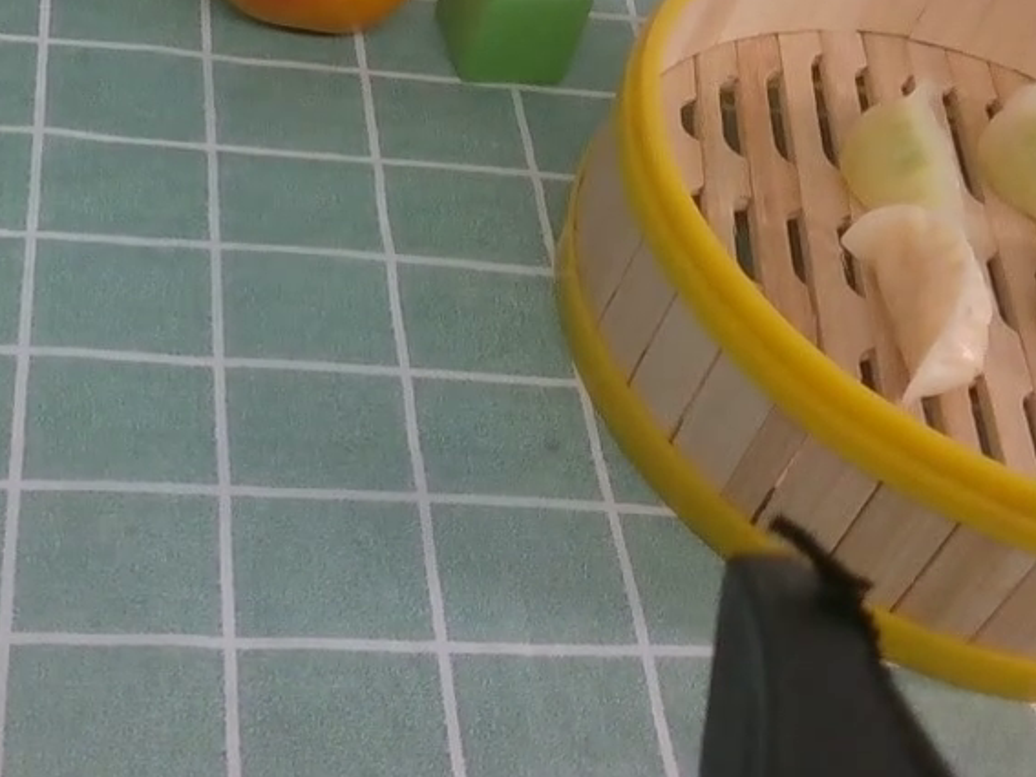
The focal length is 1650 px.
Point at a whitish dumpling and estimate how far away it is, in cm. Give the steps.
Position in the image: (910, 245)
Edge pixels: (893, 204), (961, 387)
Span in the image = √((961 − 893)² + (387 − 204)²) = 195 px
Physical span ≈ 5.0 cm
Depth = focal length × physical span / span in the image = 1650 × 5.0 / 195 = 42.3 cm
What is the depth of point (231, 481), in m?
0.390
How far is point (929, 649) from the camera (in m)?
0.383
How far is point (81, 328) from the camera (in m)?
0.412
